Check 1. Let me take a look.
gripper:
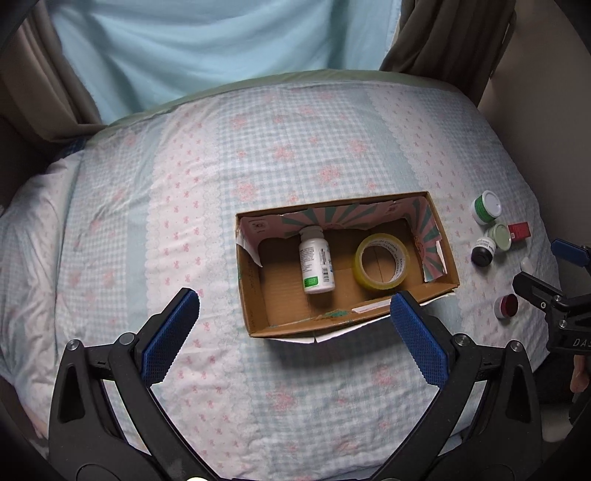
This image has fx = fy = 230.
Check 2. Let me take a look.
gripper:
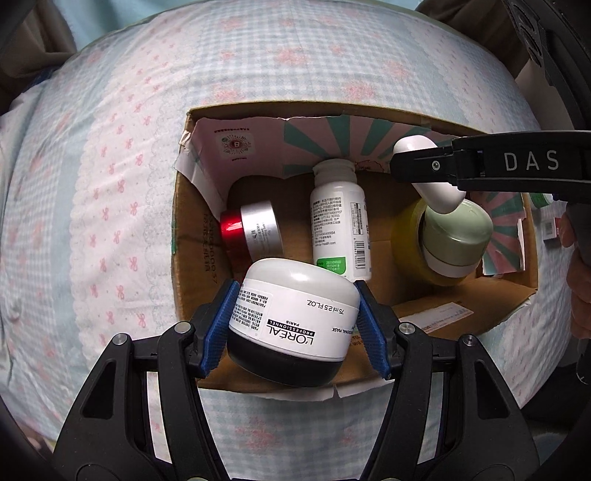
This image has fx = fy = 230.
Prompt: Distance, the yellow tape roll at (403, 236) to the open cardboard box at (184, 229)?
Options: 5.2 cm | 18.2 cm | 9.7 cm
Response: 18.2 cm

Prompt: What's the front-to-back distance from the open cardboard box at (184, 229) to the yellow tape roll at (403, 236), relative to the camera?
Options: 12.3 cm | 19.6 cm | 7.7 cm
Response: 7.7 cm

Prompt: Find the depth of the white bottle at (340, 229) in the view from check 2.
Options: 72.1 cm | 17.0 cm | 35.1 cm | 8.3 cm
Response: 17.0 cm

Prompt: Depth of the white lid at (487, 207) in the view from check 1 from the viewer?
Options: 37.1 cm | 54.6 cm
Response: 37.1 cm

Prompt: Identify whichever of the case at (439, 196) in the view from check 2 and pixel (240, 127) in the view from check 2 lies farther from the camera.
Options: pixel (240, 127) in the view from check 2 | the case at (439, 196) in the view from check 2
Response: pixel (240, 127) in the view from check 2

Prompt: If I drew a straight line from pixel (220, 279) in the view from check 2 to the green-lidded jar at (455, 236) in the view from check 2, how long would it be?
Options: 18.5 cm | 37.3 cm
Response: 18.5 cm

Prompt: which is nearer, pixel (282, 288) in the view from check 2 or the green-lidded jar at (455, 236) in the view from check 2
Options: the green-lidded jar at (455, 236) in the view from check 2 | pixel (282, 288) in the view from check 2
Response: pixel (282, 288) in the view from check 2

